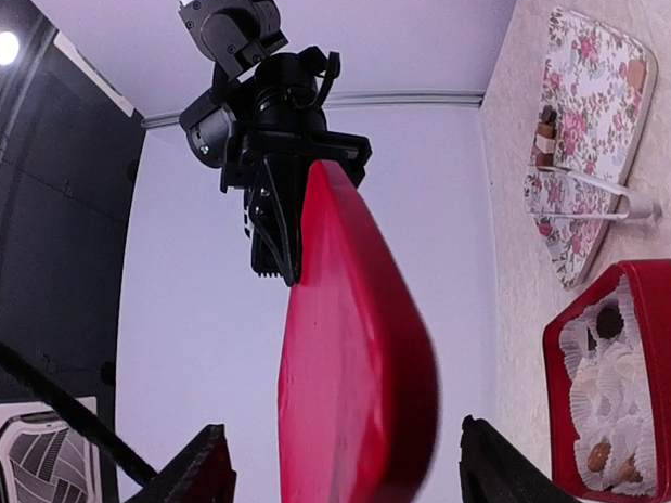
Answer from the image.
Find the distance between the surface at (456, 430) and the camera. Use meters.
Estimated at 0.733 m.
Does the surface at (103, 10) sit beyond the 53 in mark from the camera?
nope
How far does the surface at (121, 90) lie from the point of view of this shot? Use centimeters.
The surface at (121, 90) sits about 87.8 cm away.
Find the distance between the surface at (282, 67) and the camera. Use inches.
I'd say 11.5 in.
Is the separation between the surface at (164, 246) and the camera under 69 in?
yep
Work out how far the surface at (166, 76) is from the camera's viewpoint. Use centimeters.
Approximately 83.9 cm.
